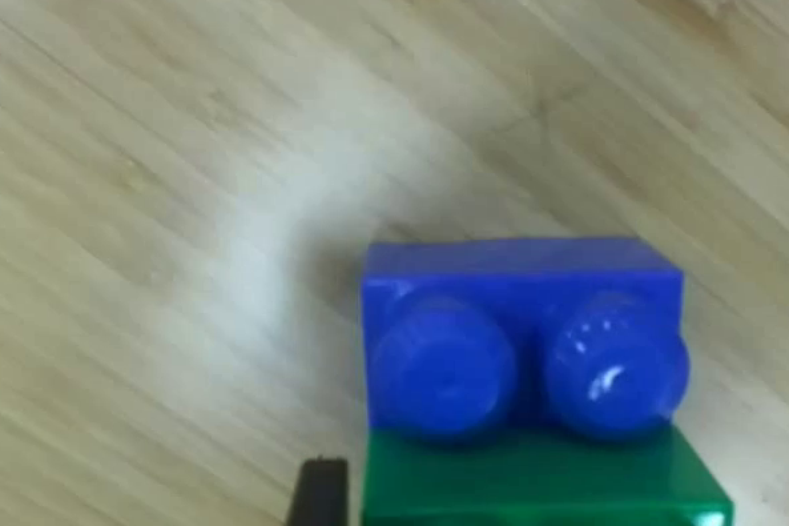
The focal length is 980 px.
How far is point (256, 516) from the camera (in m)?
0.240
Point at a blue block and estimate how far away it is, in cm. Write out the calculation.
Location: (523, 326)
Opposite edges: (365, 339), (681, 339)
Apparent span = 681 − 365 = 316 px
Actual span ≈ 5.5 cm
Distance from the camera = focal length × actual span / apparent span = 980 × 5.5 / 316 = 17.1 cm
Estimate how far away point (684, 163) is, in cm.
21.4
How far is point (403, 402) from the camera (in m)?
0.165
